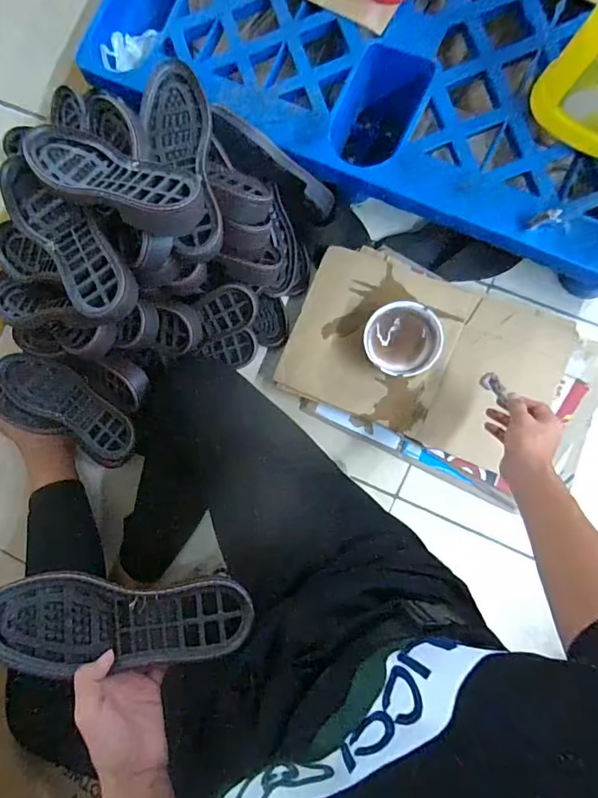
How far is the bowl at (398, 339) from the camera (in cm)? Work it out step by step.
Opposite edges: (362, 339), (445, 339)
True span ≈ 13.2 cm
Span in the image = 445 − 362 = 83 px
Focal length ≈ 460 px
Distance from the camera = focal length × true span / span in the image = 460 × 13.2 / 83 = 73.2 cm
